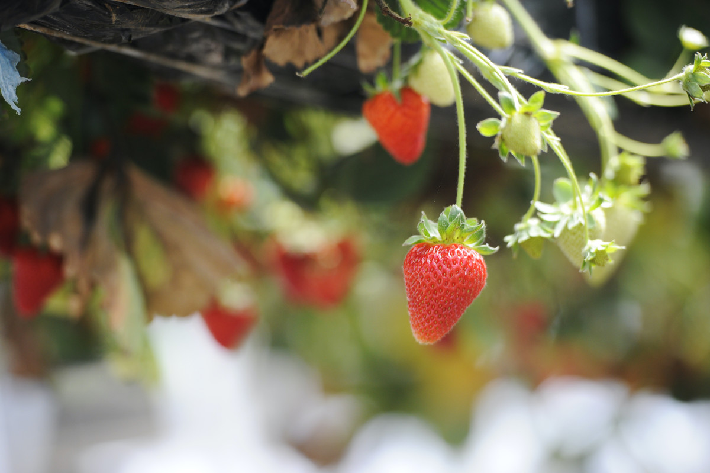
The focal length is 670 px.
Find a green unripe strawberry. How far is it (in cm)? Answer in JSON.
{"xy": [620, 235], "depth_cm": 26.6}
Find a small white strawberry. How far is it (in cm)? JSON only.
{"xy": [578, 238], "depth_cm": 22.9}
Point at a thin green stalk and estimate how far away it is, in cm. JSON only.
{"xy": [582, 93], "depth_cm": 20.2}
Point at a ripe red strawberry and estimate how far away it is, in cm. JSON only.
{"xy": [443, 272], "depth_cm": 21.8}
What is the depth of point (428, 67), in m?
0.250
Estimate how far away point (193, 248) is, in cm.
38.4
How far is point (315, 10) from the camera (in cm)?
23.0
